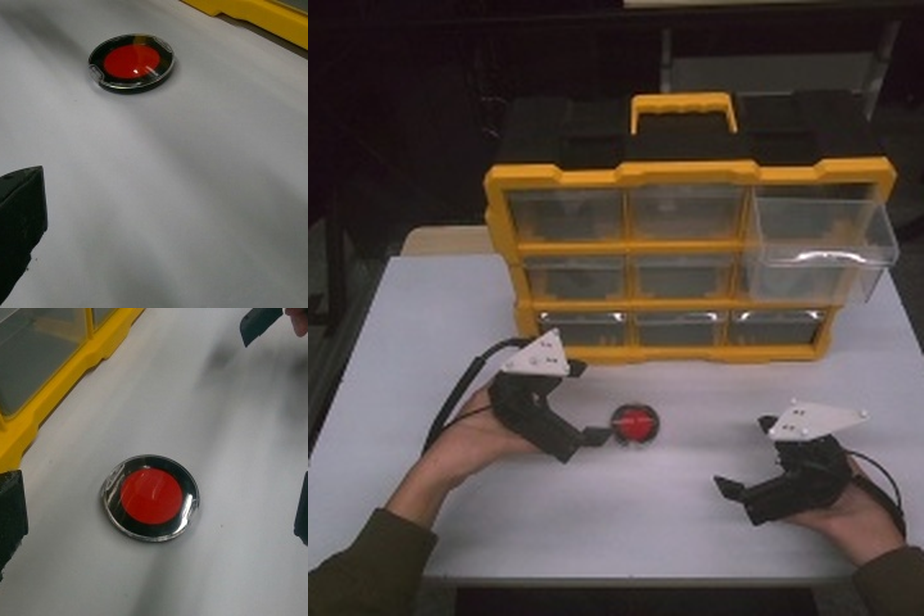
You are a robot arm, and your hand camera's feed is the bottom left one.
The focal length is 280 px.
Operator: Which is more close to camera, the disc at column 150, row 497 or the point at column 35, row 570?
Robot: The point at column 35, row 570 is closer to the camera.
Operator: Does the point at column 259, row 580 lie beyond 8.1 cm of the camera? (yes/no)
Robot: yes
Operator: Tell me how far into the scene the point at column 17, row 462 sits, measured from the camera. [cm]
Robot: Approximately 18.7 cm.
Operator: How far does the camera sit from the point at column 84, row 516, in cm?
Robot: It's about 17.5 cm away.
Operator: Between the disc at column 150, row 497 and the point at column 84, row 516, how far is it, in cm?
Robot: Approximately 4.4 cm.
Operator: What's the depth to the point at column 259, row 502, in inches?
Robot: That's 7.6 in.
